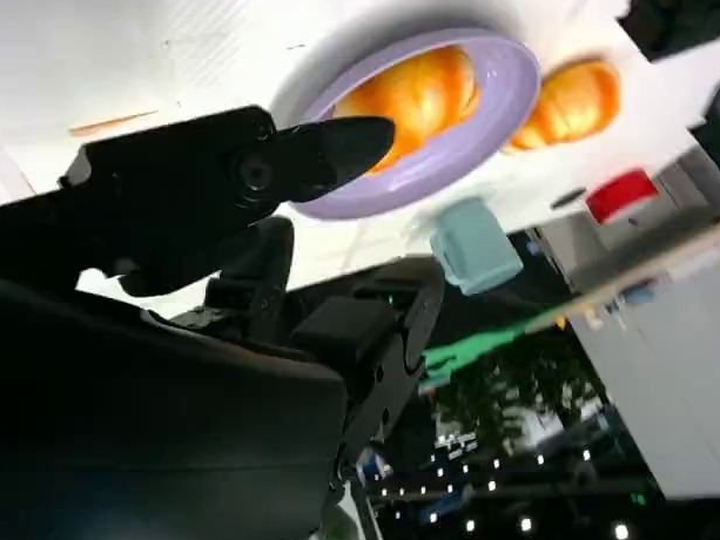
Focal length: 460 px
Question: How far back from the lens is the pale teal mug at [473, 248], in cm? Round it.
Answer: From where the picture was taken, the pale teal mug at [473, 248] is about 53 cm away.

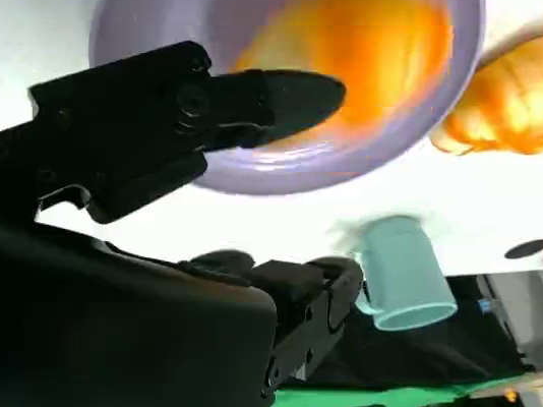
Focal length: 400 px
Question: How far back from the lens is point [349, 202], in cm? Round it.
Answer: From where the picture was taken, point [349, 202] is about 37 cm away.

